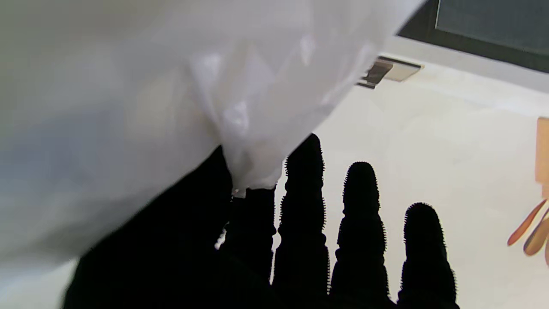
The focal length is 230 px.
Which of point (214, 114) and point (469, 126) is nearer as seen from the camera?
point (214, 114)

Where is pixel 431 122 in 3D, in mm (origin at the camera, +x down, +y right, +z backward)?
(-44, 190, -286)

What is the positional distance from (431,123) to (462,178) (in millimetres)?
75

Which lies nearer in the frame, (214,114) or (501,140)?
(214,114)

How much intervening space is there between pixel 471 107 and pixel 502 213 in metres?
0.13

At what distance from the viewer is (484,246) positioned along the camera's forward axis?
273mm

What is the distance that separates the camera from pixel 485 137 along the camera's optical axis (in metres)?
0.28

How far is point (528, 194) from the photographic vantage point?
27.6cm

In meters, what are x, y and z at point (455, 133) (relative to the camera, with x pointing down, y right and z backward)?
(-0.029, 0.218, -0.284)

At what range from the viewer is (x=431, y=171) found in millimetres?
279

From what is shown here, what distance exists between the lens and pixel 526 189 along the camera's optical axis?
276 mm

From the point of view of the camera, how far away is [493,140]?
0.926 ft

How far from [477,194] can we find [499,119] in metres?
0.10

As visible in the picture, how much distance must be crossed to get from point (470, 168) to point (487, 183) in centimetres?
2.6

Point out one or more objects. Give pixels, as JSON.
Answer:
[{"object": "bag", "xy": [171, 107]}]

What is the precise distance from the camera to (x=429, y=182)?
278 mm

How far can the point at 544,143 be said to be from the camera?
280 mm
